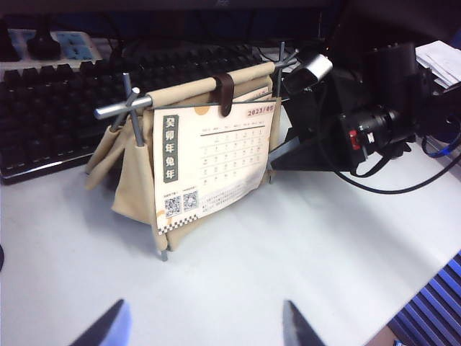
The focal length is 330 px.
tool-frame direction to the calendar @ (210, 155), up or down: down
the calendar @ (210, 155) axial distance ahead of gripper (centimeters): 22.3
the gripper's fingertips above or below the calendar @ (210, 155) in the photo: below
